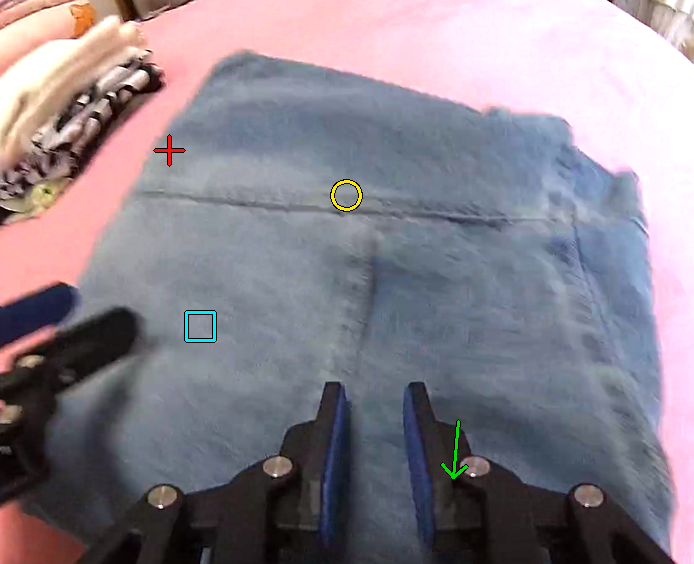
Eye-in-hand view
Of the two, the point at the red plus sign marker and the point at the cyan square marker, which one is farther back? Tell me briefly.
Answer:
Farther: the point at the red plus sign marker
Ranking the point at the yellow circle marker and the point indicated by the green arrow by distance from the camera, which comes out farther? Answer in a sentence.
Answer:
The point at the yellow circle marker is the farther one.
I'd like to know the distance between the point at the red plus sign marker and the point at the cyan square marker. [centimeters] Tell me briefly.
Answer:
Roughly 12.4 centimeters.
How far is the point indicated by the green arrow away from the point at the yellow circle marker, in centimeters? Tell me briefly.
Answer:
Just about 13.2 centimeters.
